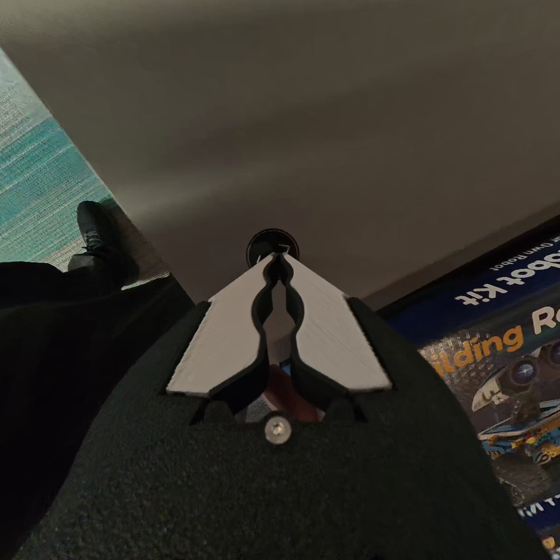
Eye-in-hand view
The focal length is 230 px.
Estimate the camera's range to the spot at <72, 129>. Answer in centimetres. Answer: roughly 12.6 centimetres
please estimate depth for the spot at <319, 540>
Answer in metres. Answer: roughly 0.038 metres
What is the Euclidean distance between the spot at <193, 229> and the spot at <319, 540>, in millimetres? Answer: roughly 145 millimetres
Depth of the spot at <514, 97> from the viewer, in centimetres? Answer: roughly 14.0 centimetres
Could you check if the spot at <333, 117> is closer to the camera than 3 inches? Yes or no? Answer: no
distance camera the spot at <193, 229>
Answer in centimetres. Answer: roughly 14.7 centimetres
